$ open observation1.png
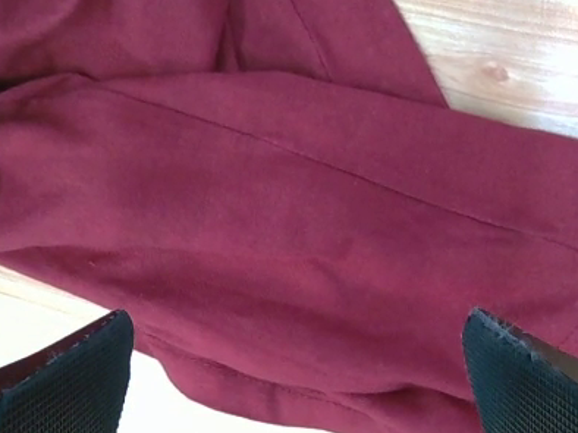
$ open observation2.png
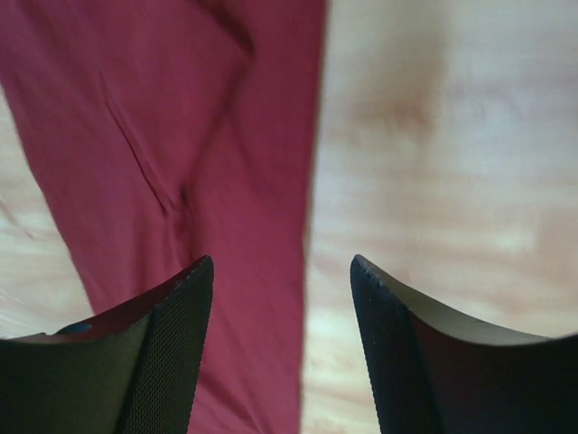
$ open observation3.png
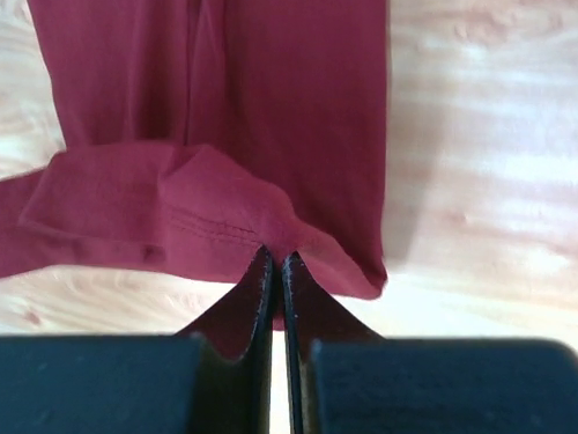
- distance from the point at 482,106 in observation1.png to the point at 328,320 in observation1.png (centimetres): 10.0
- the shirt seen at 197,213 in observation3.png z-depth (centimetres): 17.3
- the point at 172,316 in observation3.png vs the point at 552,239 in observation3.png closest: point at 552,239 in observation3.png
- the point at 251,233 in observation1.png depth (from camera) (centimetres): 21.1
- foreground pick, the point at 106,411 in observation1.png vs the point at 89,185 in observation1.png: point at 106,411 in observation1.png
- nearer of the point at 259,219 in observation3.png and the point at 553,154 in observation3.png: point at 259,219 in observation3.png
